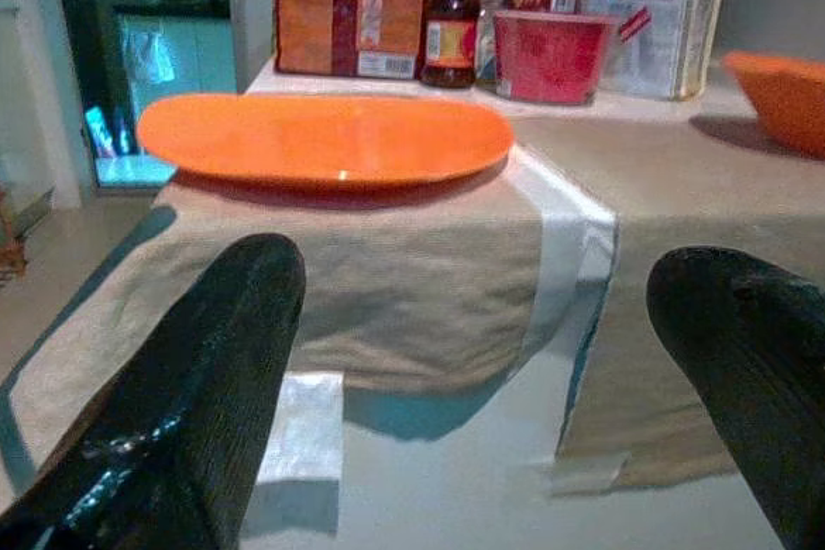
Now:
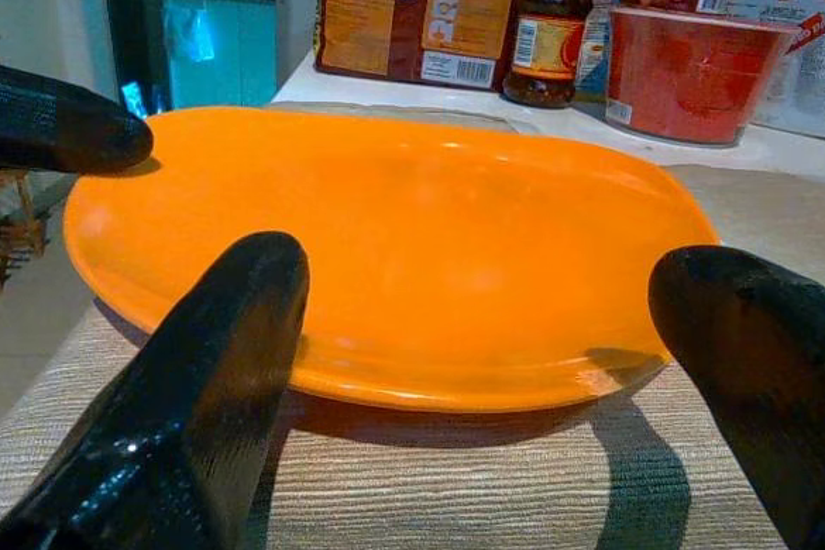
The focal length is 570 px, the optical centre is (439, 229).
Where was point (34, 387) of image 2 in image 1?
[157, 208]
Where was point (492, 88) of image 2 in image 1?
[414, 77]
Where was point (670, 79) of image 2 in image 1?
[533, 60]
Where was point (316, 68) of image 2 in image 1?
[275, 71]
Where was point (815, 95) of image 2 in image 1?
[652, 68]
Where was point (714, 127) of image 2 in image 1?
[569, 93]
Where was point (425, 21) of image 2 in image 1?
[357, 30]
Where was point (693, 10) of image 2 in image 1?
[548, 10]
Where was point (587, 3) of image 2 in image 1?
[476, 9]
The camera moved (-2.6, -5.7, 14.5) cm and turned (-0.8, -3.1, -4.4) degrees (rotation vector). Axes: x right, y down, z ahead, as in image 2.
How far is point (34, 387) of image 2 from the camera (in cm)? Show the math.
Same point in image 1: (157, 208)
Lens distortion: small
Without the rotation = (157, 208) rotated by (0.8, 3.1, 4.4) degrees = (197, 181)
Disparity in y = 181 - 387 = -206 px
Pixels from centre = 181 - 229 = -48 px
Depth = (focal length * move down - pixels from centre * move ahead) / disparity = (570 * (-5.7) - (-48) * 14.5) / (-206) = (-3249 - (-696)) / (-206) = -2553 / (-206) = 12.4 cm
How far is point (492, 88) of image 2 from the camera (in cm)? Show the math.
Same point in image 1: (414, 77)
Lens distortion: small
Without the rotation = (414, 77) rotated by (0.8, 3.1, 4.4) degrees = (457, 68)
Disparity in x = 457 - 492 = -35 px
Pixels from centre = 457 - 439 = 18 px
Depth = (focal length * move right - pixels from centre * move ahead) / disparity = (570 * (-2.6) - 18 * 14.5) / (-35) = (-1482 - 261) / (-35) = -1743 / (-35) = 49.8 cm
